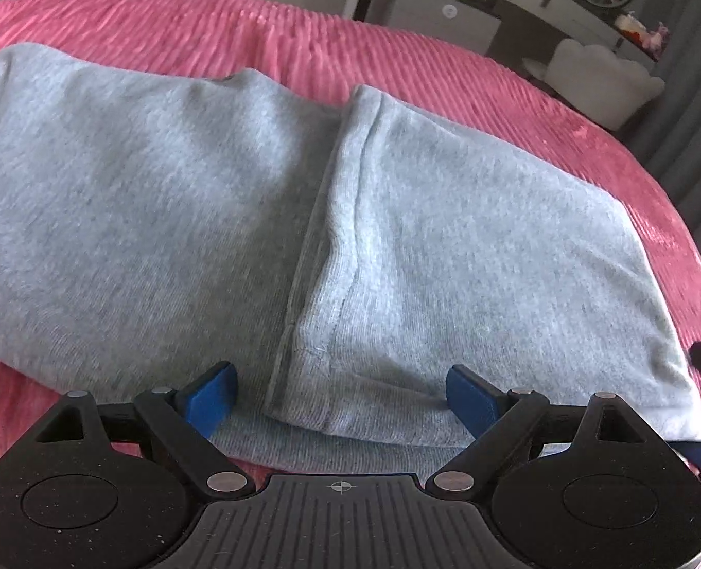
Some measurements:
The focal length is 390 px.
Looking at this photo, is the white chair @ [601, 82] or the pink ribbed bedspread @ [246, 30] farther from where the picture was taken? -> white chair
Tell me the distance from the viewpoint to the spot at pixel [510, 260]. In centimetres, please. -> 23.8
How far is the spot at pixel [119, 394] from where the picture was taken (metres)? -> 0.129
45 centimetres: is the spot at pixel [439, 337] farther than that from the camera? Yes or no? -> No
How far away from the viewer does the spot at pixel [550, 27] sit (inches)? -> 45.2
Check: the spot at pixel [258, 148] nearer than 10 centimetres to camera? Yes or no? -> No
